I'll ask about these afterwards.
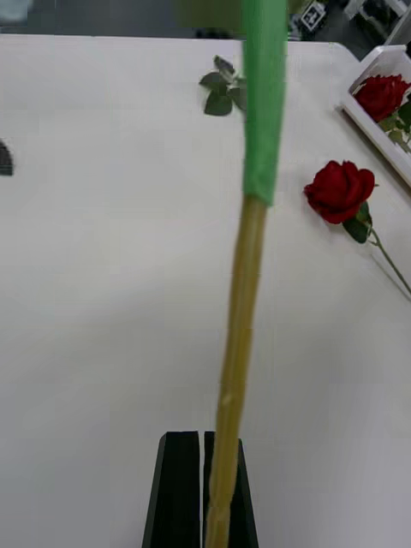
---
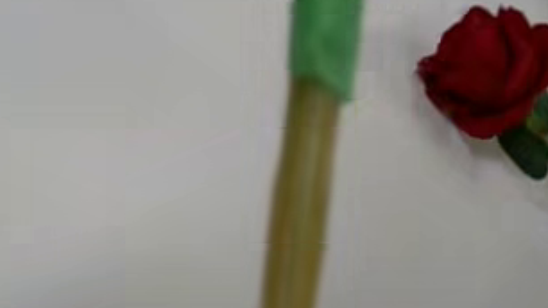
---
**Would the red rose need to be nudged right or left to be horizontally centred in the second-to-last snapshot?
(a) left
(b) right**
a

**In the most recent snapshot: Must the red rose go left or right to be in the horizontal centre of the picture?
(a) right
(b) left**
b

